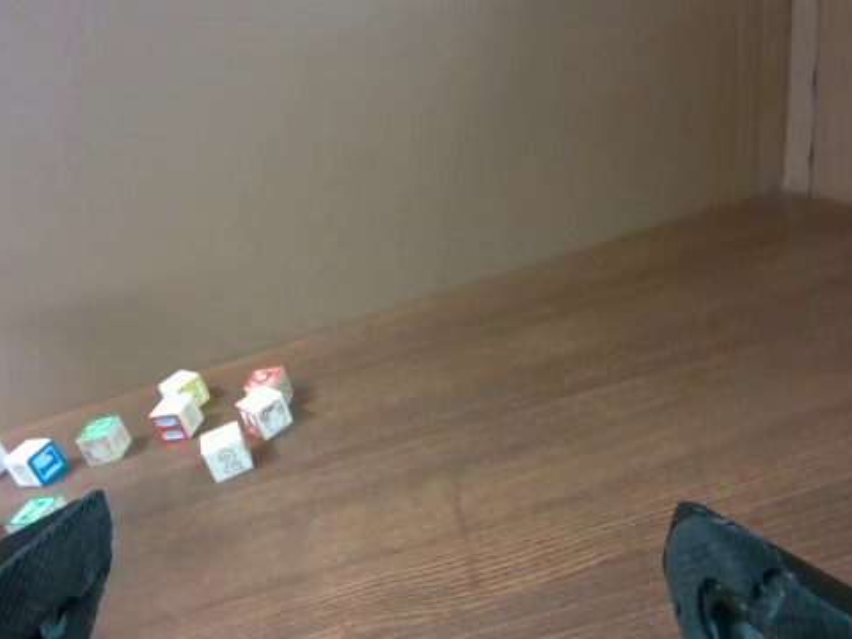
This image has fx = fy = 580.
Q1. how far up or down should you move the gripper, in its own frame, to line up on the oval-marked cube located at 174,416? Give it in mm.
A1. down: 213 mm

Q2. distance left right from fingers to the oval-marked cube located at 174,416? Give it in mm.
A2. left: 188 mm

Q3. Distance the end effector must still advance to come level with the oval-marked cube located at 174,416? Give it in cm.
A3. 34.5 cm

